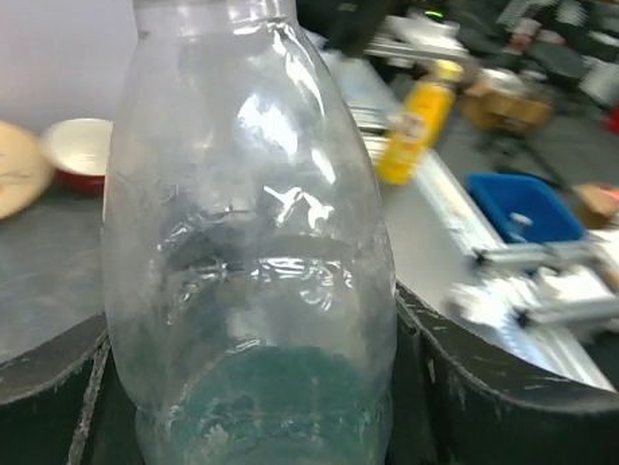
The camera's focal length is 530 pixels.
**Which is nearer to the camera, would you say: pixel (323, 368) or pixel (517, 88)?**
pixel (323, 368)

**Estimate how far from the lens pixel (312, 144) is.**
about 8.3 centimeters

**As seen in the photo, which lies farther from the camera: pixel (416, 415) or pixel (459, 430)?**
pixel (416, 415)

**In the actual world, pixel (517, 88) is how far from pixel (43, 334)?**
about 305.5 centimeters

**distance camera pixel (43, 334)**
about 52.8 centimeters

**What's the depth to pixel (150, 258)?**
about 8.0 centimeters

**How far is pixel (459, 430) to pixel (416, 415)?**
about 2.2 centimeters

